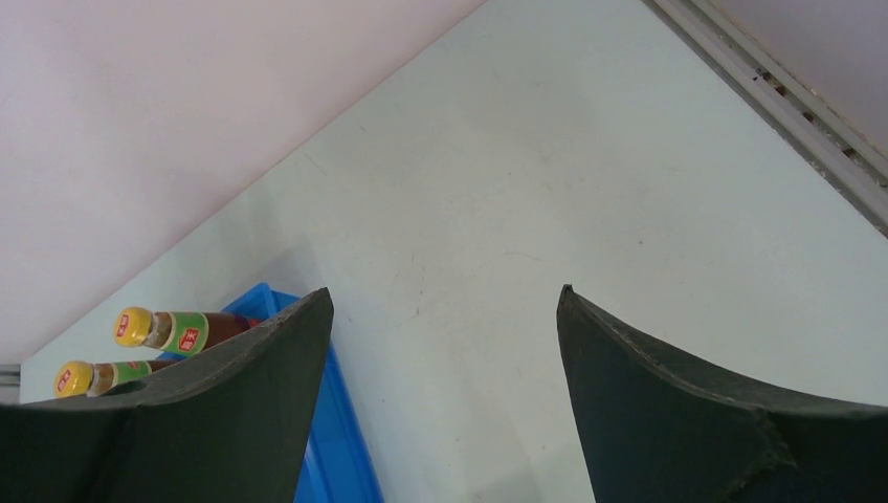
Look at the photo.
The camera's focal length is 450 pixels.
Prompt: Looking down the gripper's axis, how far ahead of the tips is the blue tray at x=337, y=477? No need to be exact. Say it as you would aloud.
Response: sixteen millimetres

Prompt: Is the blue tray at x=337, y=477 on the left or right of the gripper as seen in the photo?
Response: left

